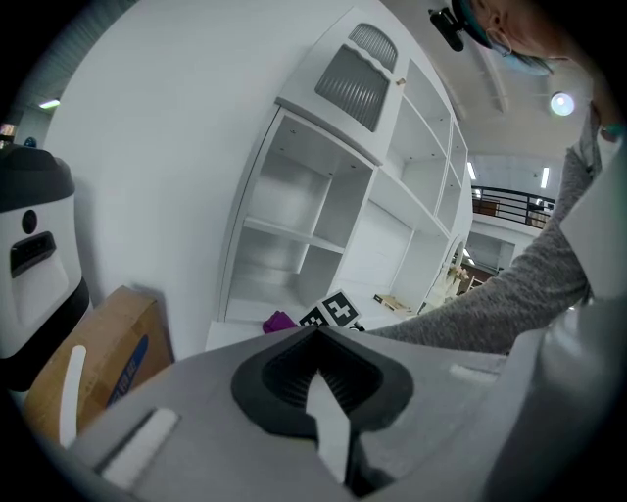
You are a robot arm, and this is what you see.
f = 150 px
camera range to point 358,196 ... 38.7 centimetres
nearer of point 325,136 and point 300,204 ... point 325,136
nearest to cam (point 328,218|point 424,240) ... point 328,218
point 298,306 range from camera ... 49.5 centimetres
depth at point 363,177 ... 37.8 centimetres
